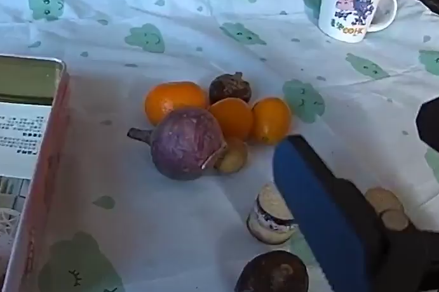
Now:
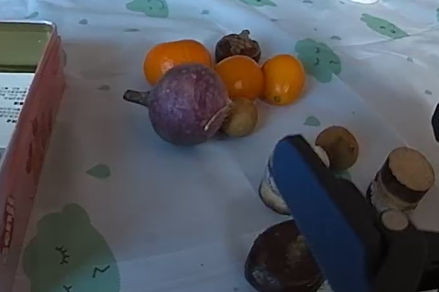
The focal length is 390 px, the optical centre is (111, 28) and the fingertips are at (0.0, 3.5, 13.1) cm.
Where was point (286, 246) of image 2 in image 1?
[271, 273]
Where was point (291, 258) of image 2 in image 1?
[274, 284]
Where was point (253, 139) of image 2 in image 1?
[242, 175]
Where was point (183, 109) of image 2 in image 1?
[183, 150]
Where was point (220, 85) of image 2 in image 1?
[217, 128]
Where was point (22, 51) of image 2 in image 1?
[29, 83]
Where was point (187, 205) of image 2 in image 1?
[184, 235]
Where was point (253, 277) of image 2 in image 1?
out of view
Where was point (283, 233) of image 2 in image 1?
[268, 262]
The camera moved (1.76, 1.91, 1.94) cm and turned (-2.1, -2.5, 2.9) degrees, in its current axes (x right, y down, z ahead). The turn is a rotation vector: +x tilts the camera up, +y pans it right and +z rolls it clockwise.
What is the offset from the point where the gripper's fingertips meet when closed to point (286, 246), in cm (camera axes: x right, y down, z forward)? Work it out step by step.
In image 1: (271, 273)
Lens distortion: too large to triangulate
Depth ≈ 13.0 cm
Right of the camera ≈ 7.3 cm
Down from the camera ≈ 9.0 cm
Offset = (right, down, depth) - fingertips = (7.3, 9.0, 13.0) - (0.0, 3.5, 13.1) = (7.3, 5.5, -0.1) cm
Between the fingers? no
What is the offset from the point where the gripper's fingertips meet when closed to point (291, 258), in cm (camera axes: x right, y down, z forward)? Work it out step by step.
In image 1: (274, 284)
Lens distortion: too large to triangulate
Depth ≈ 12.5 cm
Right of the camera ≈ 7.3 cm
Down from the camera ≈ 9.4 cm
Offset = (right, down, depth) - fingertips = (7.3, 9.4, 12.5) - (0.0, 3.5, 13.1) = (7.3, 5.9, -0.6) cm
Between the fingers? no
